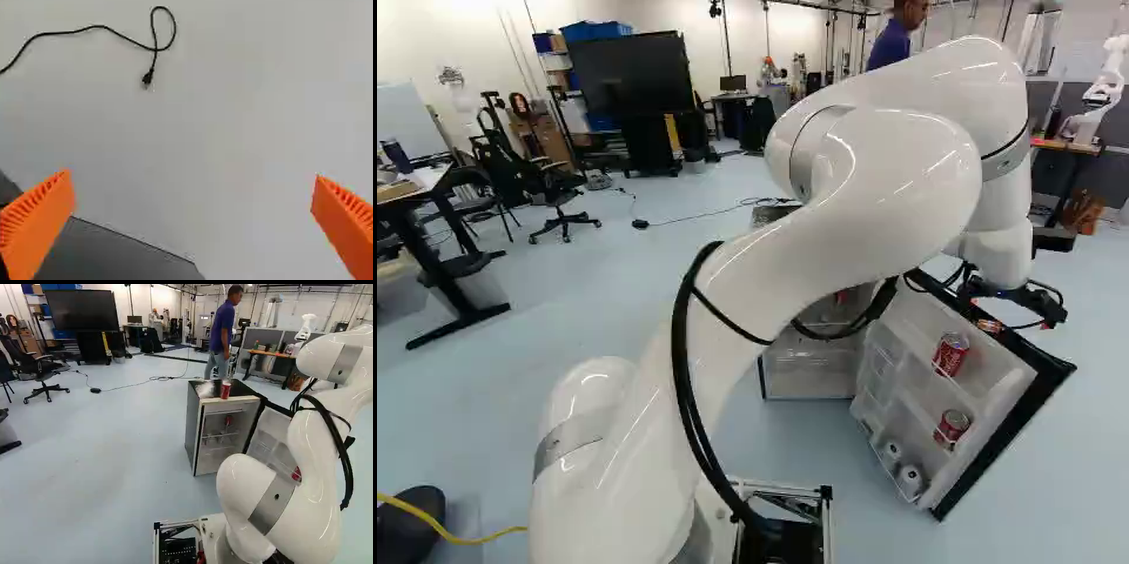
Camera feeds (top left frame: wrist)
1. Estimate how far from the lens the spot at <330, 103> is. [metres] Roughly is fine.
1.04 metres.
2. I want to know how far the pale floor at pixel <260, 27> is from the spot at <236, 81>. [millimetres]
231 millimetres.
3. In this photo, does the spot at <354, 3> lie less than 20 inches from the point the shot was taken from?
No.
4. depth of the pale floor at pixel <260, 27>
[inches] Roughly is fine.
41 inches.
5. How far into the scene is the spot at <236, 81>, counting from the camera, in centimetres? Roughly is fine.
100 centimetres.
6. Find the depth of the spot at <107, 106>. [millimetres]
919 millimetres.
